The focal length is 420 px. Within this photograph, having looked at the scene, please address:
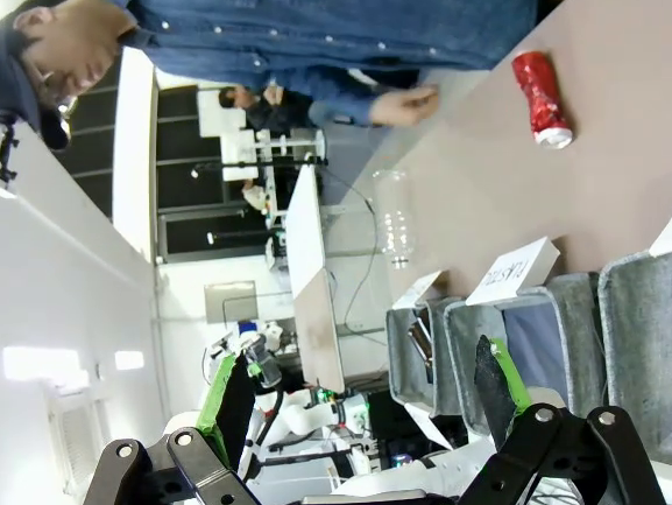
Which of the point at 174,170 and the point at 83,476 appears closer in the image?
the point at 83,476

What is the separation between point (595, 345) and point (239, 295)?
4977 mm

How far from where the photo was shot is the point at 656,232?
37.2cm

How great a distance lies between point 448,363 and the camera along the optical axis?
729mm

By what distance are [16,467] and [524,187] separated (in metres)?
2.326

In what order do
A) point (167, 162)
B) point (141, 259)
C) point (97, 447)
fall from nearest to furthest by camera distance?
1. point (97, 447)
2. point (141, 259)
3. point (167, 162)

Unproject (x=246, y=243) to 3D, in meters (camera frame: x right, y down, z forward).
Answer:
(-1.139, -0.119, 5.347)

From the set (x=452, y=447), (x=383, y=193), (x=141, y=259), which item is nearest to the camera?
(x=452, y=447)

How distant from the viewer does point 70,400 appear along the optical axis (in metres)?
2.265

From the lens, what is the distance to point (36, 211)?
7.213 feet

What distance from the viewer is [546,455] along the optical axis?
3.34 inches

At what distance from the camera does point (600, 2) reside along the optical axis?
380 millimetres

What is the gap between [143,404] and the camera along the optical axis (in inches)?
148.25

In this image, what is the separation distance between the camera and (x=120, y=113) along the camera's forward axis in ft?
15.851

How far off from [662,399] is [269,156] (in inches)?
153.55

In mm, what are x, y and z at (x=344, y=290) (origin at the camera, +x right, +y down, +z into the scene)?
(52, 248, 2757)

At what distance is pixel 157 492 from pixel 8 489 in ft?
7.164

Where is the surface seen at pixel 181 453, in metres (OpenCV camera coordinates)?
(-0.038, 0.049, 0.093)

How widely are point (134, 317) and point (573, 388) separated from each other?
4346 mm

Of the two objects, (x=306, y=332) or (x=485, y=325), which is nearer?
(x=485, y=325)

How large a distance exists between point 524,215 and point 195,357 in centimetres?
489.8

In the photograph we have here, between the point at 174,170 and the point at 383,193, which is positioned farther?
the point at 174,170

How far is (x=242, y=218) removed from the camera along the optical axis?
5421mm
